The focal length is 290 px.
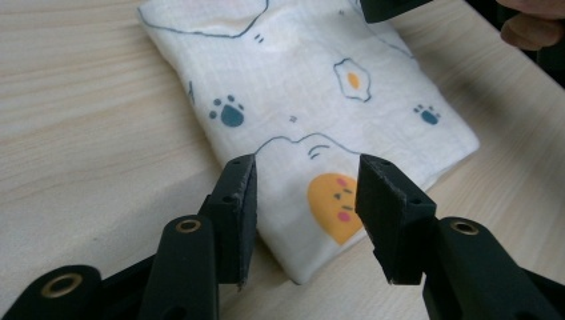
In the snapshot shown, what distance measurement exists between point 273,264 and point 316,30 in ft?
0.437

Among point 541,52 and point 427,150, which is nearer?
point 427,150

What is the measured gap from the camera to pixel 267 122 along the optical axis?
12.9 centimetres

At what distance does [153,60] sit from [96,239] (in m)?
0.088

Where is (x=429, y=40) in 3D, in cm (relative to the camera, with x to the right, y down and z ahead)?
(12.7, -10.3, 24.8)

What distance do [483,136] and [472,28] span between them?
150 millimetres

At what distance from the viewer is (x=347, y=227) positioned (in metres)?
0.122

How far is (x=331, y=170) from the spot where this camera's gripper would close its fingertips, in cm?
2.3

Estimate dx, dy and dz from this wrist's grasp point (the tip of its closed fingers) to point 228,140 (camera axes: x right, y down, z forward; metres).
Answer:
(-0.031, -0.015, 0.003)

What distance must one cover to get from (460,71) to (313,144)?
0.183m

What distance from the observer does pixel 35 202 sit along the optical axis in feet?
0.326

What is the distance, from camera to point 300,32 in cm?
16.4

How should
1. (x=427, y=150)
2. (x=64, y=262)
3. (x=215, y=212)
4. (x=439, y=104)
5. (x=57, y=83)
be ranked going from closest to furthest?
(x=215, y=212), (x=64, y=262), (x=57, y=83), (x=427, y=150), (x=439, y=104)

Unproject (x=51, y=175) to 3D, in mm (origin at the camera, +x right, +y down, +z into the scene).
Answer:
(-85, 6, 105)

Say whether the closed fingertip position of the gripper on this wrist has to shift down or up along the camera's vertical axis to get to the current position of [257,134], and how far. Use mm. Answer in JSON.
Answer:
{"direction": "up", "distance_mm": 18}

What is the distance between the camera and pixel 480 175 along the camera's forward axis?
7.24 inches

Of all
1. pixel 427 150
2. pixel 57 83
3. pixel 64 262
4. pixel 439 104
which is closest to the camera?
pixel 64 262

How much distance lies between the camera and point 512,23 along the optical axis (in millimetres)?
187

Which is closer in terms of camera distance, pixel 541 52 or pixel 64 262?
pixel 64 262

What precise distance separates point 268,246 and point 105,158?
7.3 centimetres

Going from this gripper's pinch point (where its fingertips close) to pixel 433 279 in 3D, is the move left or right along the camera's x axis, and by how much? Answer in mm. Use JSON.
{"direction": "right", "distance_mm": 26}

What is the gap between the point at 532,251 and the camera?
16.6cm

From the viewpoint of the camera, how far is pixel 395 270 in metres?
0.074

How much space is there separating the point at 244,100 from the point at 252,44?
39mm

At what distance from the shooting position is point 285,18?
0.163 m

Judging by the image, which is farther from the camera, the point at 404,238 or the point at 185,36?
the point at 185,36

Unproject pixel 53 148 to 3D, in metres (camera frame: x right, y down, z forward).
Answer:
(-0.087, -0.004, 0.109)
